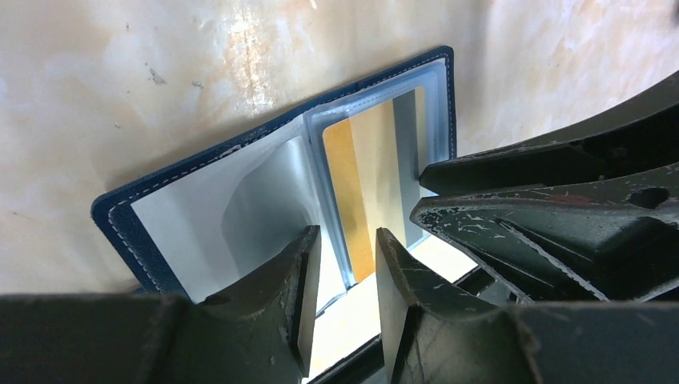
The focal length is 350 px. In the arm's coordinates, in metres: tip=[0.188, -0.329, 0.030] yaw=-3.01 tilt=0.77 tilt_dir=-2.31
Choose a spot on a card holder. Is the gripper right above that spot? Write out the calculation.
Card holder: pixel (206, 218)
Going straight down, the gripper lands at: (327, 224)
Error right in the picture ≈ -0.052 m
Error up in the picture ≈ 0.018 m
Picture right, in the arm's axes = (cos(yaw), sin(yaw)) = (cos(-3.01), sin(-3.01)) = (-0.991, -0.131)
Picture up, in the arm's axes = (-sin(yaw), cos(yaw)) = (0.131, -0.991)
Move = error right × picture right + error up × picture up = -0.052 × (-0.991, -0.131) + 0.018 × (0.131, -0.991) = (0.054, -0.011) m
Target = tip + move = (0.188, -0.329) + (0.054, -0.011) = (0.242, -0.340) m
Length of the move = √(0.054² + (-0.011)²) = 0.055 m
Lined up (within 0.02 m)? 0.055 ≥ 0.02, so no
